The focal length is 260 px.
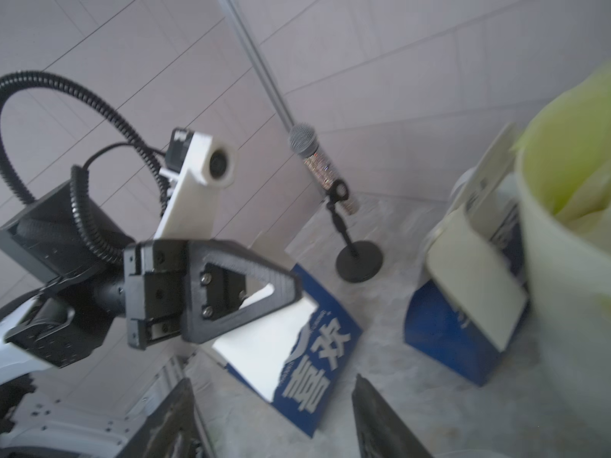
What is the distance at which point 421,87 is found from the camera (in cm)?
51.1

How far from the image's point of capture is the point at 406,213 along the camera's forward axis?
700mm

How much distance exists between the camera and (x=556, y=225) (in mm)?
190

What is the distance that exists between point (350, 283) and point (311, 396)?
0.892 ft

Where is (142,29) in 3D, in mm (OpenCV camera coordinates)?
(-381, -430, 572)

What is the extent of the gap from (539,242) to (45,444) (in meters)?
0.623

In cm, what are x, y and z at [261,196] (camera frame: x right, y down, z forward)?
(-14.9, -9.5, 83.0)

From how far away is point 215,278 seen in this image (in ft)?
0.583

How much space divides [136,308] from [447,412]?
44.5 centimetres

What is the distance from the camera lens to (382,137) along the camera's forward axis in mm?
642

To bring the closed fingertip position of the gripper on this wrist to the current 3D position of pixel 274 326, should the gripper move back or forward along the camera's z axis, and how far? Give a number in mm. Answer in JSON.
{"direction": "forward", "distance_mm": 75}

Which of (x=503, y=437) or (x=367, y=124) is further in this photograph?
(x=367, y=124)

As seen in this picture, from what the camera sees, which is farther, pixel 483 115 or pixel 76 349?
pixel 483 115

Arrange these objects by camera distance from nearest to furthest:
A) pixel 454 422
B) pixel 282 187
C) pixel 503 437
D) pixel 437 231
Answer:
pixel 437 231 → pixel 503 437 → pixel 454 422 → pixel 282 187

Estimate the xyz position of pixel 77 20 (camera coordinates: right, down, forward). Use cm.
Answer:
(-48.0, -41.1, 50.1)

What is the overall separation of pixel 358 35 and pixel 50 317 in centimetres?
61.2

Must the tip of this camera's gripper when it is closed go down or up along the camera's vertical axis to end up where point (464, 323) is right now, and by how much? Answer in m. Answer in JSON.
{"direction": "down", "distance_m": 0.047}

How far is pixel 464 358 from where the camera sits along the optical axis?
0.383 meters

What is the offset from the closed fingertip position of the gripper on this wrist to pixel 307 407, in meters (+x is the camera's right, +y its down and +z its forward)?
(0.013, 0.217, 0.318)

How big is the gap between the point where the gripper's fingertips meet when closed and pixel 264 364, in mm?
82

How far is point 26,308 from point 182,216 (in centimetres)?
19.5

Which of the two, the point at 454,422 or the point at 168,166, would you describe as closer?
the point at 168,166

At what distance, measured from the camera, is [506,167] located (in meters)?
0.331

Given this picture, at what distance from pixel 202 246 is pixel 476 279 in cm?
28.0

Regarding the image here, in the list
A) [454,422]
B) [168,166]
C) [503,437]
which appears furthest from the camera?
[454,422]

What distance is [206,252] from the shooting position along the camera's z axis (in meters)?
0.171

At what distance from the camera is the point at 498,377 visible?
15.76 inches
